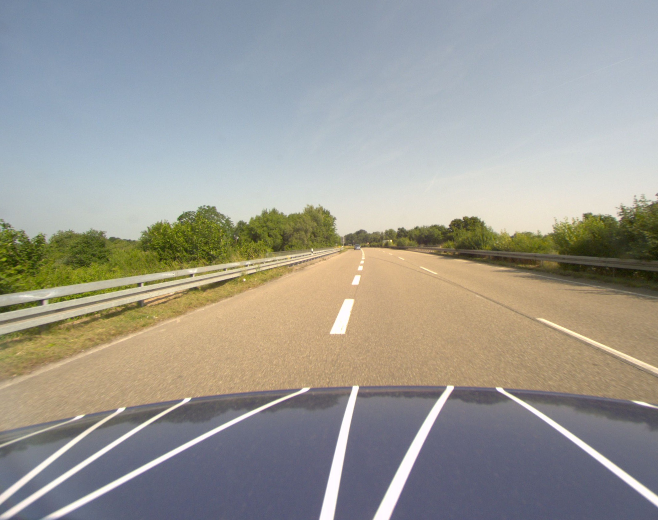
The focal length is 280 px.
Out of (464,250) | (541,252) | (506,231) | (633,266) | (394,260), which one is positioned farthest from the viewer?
(394,260)

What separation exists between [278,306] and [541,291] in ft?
26.3

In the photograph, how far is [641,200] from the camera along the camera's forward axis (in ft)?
26.5

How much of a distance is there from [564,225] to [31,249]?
19098mm

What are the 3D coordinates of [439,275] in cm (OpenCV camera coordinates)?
(539, 75, 1313)

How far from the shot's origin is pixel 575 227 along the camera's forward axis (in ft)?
34.2

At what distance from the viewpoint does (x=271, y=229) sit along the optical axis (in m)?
61.8

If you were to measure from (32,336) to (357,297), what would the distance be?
22.3ft

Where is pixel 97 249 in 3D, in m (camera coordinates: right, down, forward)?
(-45.69, -2.37, 60.63)

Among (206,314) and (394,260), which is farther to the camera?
(394,260)

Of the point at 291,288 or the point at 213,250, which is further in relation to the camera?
the point at 213,250

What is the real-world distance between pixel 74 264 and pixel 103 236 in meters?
7.23

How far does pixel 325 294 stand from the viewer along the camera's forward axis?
955 cm

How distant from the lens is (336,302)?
816cm

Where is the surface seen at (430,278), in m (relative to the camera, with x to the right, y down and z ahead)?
(4.70, 0.83, 12.52)

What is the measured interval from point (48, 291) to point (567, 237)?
17.4 m

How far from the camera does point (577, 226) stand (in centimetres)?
1033

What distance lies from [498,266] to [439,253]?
15534 mm

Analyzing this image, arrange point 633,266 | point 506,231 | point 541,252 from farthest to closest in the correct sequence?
point 506,231
point 541,252
point 633,266

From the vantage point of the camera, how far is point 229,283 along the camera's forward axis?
11420 mm

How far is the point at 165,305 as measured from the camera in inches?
348

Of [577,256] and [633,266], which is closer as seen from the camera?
[633,266]

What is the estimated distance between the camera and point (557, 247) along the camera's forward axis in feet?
37.5
